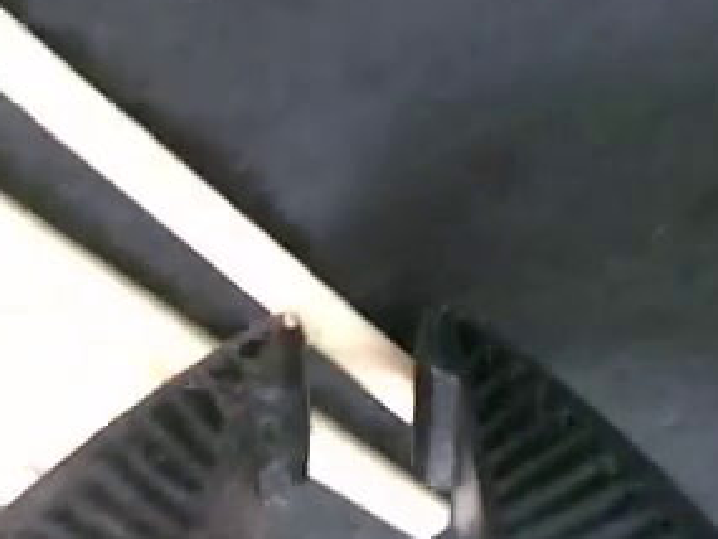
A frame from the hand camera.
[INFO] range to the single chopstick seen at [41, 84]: 11.4cm.
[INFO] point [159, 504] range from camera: 10.2cm.
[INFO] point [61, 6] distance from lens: 10.9cm.
